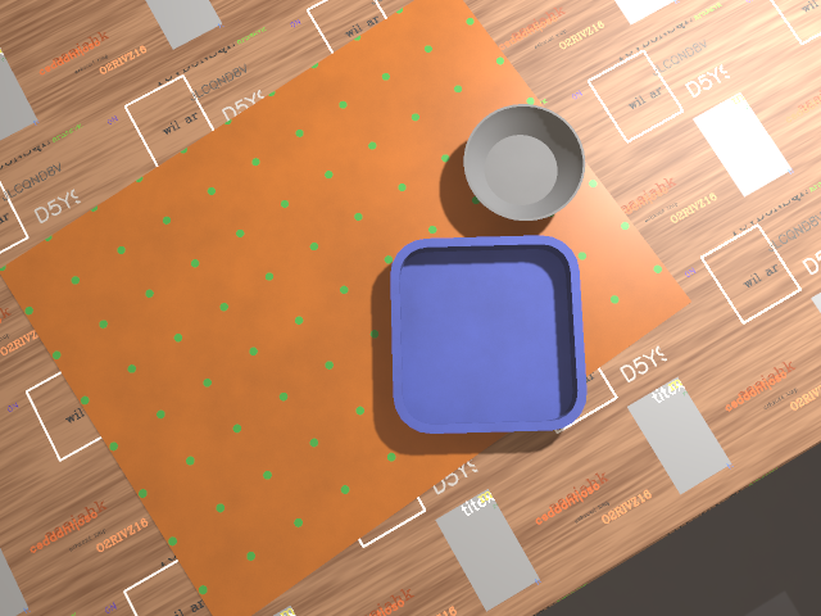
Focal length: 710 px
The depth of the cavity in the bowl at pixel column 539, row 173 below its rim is 0.02 m.
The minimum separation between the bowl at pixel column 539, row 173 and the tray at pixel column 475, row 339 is 0.01 m.
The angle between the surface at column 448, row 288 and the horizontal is 0 deg.
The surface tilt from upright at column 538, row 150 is 90 deg.
